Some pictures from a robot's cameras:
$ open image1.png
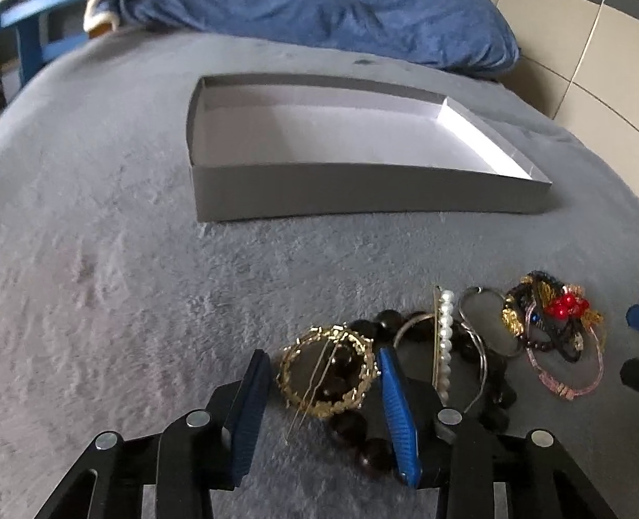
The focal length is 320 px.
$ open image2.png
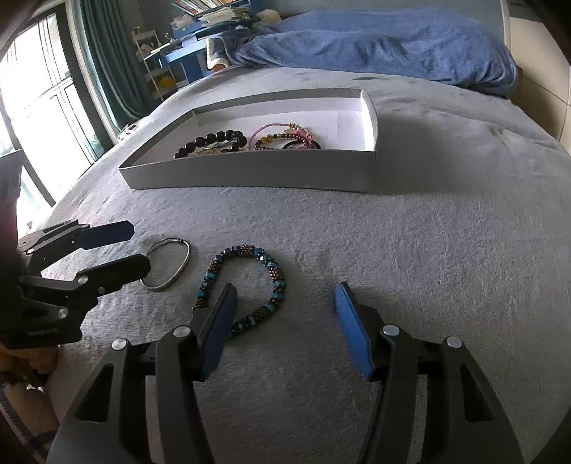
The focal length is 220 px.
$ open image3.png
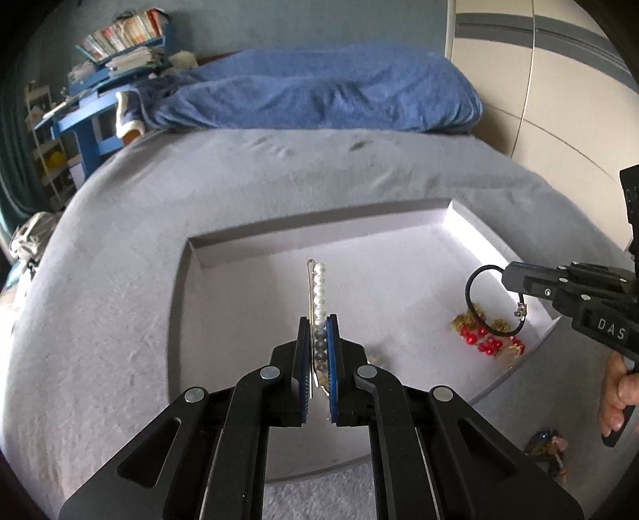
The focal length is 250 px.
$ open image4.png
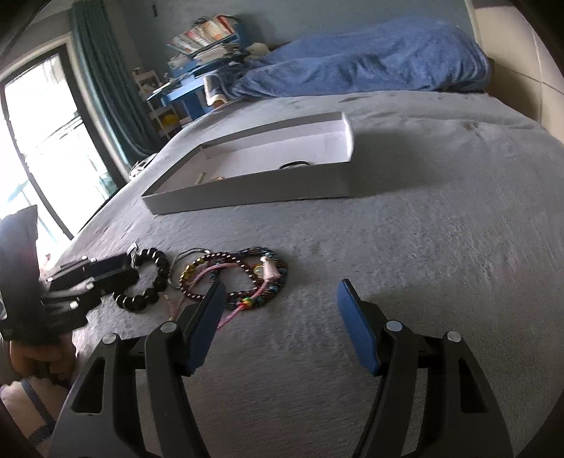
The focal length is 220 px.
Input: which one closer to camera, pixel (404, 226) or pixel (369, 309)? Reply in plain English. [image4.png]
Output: Pixel (369, 309) is closer to the camera.
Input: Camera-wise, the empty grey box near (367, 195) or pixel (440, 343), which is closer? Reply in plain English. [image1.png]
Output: The nearer one is pixel (440, 343).
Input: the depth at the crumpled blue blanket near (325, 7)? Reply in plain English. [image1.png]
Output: The crumpled blue blanket near (325, 7) sits about 28.4 inches away.
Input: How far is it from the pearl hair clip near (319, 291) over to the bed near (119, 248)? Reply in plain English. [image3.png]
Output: 10.9 inches or so.
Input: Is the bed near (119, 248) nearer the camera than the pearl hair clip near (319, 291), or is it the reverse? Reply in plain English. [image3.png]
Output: That would be the pearl hair clip.
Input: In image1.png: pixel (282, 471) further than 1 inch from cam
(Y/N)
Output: Y
